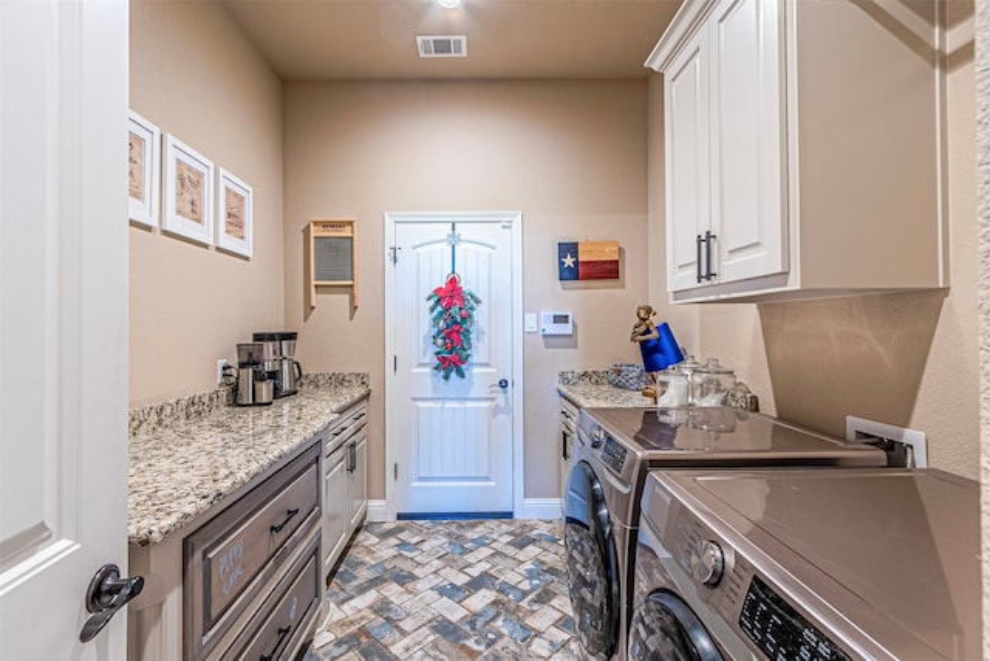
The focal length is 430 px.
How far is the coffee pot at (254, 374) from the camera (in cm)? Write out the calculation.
Endpoints: (255, 342), (254, 405)
Physical span ≈ 32.2 cm
Span in pixels = √((255 - 254)² + (405 - 342)²) = 63 px
Distance = focal length · physical span / span in pixels = 430 · 32.2 / 63 = 219.8 cm
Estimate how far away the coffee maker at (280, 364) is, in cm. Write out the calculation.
Endpoints: (277, 331), (277, 397)
Physical span ≈ 37.9 cm
Span in pixels = 397 - 331 = 66 px
Distance = focal length · physical span / span in pixels = 430 · 37.9 / 66 = 246.9 cm
